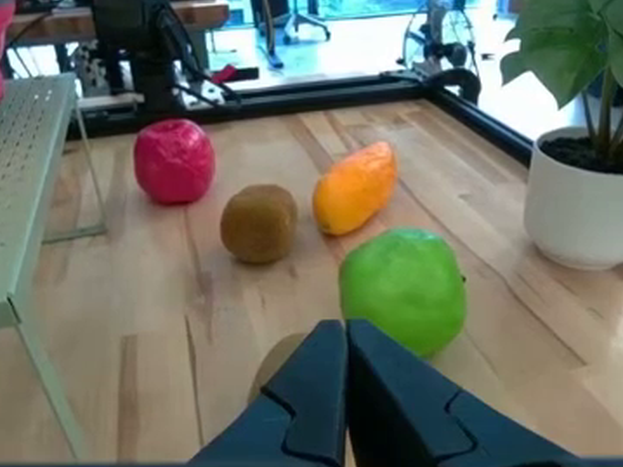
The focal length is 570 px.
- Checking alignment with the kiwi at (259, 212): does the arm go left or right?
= left
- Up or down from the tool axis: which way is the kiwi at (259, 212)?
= down
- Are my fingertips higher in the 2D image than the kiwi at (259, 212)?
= no
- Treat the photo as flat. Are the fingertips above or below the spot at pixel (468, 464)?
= above
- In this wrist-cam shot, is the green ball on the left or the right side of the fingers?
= right
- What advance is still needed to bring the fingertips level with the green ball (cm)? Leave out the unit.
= 18.8
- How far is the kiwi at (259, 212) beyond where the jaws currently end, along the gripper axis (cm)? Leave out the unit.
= 30.9
